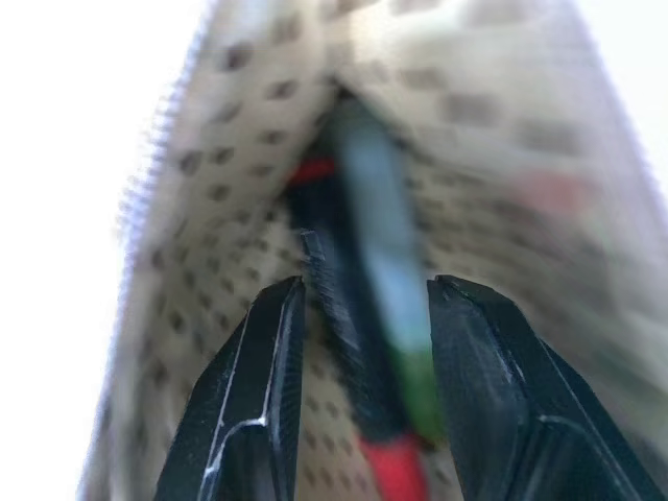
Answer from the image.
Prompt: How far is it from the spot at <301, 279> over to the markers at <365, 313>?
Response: It's about 2.9 centimetres.

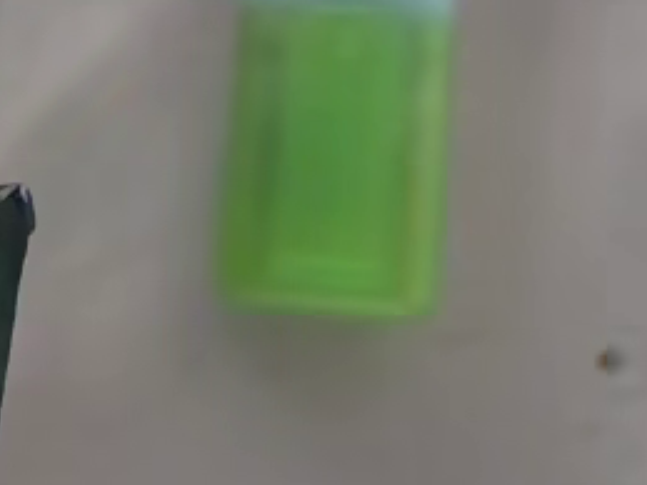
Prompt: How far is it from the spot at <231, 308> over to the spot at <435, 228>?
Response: It's about 2.5 centimetres.

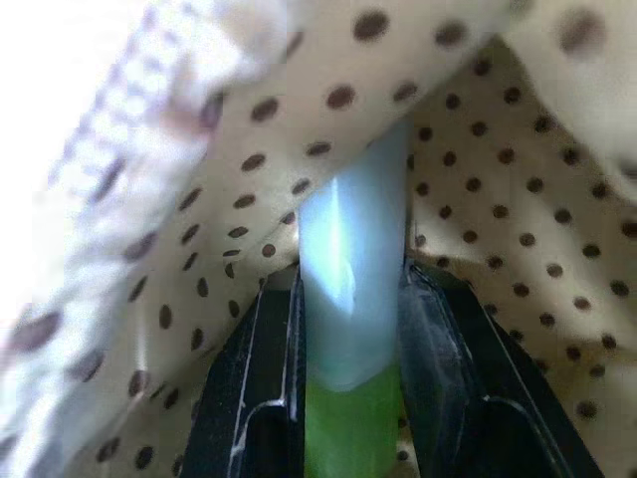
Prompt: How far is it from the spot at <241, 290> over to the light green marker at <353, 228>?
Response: It's about 3.0 centimetres.

